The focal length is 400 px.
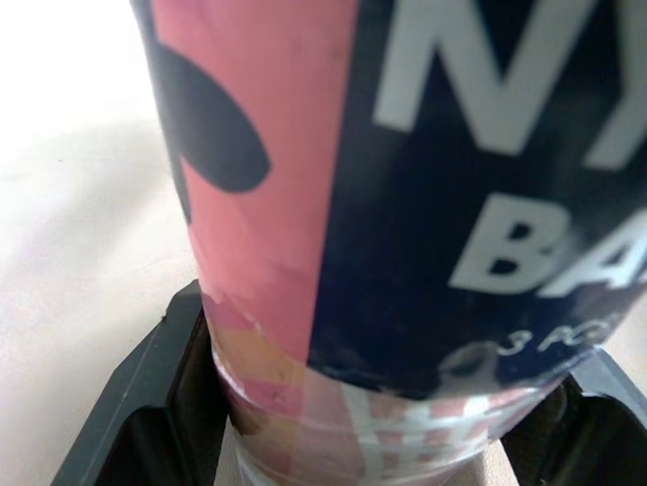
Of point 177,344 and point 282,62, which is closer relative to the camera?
point 282,62

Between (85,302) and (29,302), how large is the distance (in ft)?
0.045

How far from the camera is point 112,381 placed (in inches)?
2.37

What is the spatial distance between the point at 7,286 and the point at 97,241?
25 millimetres

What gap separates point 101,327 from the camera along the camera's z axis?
0.103 m

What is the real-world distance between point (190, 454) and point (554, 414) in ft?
0.192

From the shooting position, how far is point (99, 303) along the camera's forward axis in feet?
0.351

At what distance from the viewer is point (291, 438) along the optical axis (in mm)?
61

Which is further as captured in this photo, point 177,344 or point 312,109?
point 177,344

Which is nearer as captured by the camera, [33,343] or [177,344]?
[177,344]

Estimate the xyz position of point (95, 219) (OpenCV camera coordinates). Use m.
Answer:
(-0.073, -0.007, 0.126)

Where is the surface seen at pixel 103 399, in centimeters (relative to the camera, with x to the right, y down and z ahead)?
(-3.3, 2.3, 5.8)

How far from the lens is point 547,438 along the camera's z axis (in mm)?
64

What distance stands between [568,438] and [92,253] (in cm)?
12.4

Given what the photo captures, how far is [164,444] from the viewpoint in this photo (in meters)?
0.061

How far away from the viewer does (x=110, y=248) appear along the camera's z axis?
0.390ft

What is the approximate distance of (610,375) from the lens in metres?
0.060

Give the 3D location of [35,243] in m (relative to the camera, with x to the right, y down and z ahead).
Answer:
(-0.086, 0.000, 0.116)

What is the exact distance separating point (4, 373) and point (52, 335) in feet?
0.039

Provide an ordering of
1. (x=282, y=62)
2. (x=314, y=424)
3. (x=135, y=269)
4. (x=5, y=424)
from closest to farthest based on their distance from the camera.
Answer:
(x=282, y=62), (x=314, y=424), (x=5, y=424), (x=135, y=269)

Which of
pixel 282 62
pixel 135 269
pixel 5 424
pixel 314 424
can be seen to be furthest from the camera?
pixel 135 269

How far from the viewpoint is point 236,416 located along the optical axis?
69mm

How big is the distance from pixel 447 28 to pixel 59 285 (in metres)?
0.117
